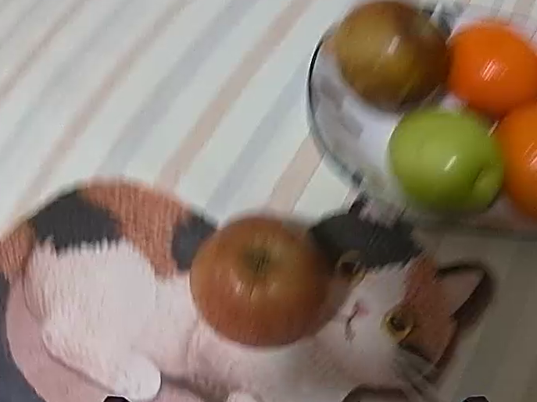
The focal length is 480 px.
- width check, the loose red apple seen at x=263, y=281 vs 1 inch: is it wider
Format: JSON
- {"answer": true}
- Ranking the loose red apple seen at x=263, y=281 and the patterned oval plate seen at x=330, y=133 by distance from the camera, which comes out farther? Format: JSON
- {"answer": "patterned oval plate"}
- i need the depth for the brownish apple seen at x=388, y=55
Give it in inches. Format: JSON
- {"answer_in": 8.6}
- How far off is the green apple seen at x=443, y=160 from whoever took this picture in inches? Format: JSON
- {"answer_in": 8.1}
